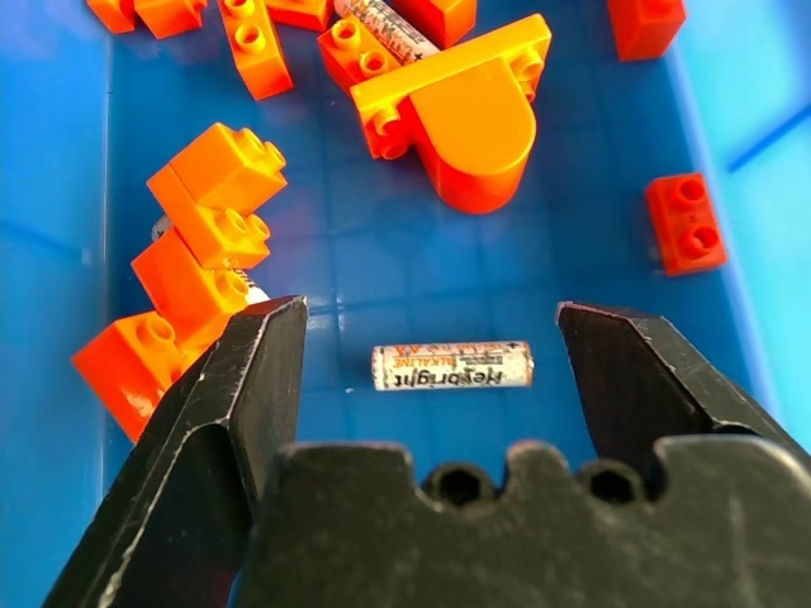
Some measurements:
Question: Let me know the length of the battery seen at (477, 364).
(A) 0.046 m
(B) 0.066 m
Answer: (A)

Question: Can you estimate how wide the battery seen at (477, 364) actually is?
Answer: 0.013 m

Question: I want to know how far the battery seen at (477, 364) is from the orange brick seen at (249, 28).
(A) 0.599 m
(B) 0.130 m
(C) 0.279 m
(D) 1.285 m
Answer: (B)

